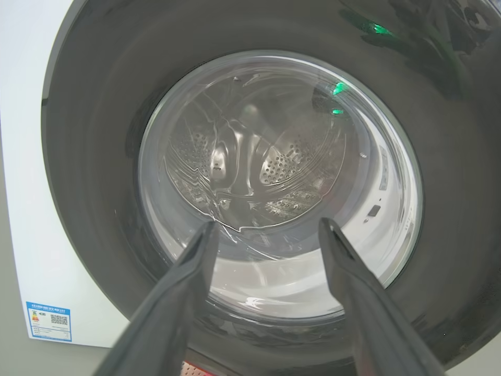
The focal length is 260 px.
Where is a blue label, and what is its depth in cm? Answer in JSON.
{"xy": [49, 321], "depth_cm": 40.0}
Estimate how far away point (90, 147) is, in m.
0.24
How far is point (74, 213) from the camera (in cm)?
27.3
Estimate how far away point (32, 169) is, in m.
0.27
